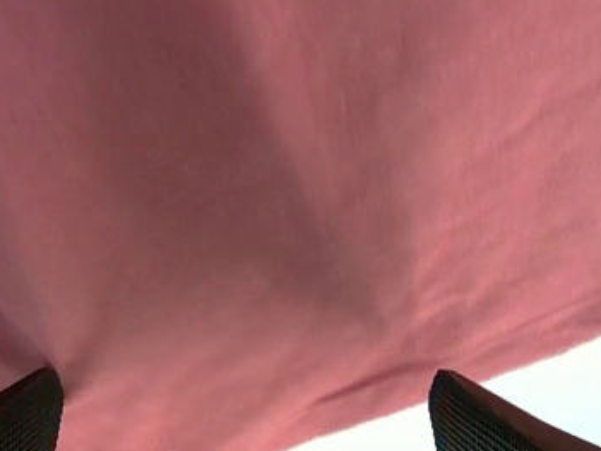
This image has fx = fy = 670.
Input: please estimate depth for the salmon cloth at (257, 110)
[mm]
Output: 118
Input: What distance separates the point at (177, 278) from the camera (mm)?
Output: 137
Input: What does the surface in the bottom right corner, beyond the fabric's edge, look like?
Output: a plain white surface
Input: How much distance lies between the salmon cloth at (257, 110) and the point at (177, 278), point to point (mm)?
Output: 40
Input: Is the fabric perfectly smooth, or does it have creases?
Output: It is spread out but has some creases and folds.
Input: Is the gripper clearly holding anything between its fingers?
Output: No, its two dark fingertips are apart and nothing is clearly gripped between them.
